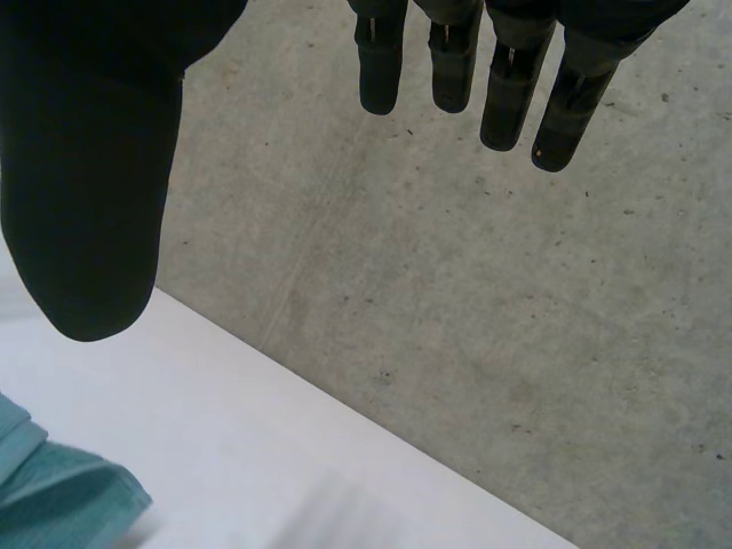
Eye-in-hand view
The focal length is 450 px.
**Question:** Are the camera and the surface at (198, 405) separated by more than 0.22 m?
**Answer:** yes

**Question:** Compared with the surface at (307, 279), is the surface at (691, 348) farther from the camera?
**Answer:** no

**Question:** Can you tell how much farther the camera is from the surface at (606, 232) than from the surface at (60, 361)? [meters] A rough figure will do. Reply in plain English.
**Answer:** The surface at (606, 232) sits 0.09 m further back.

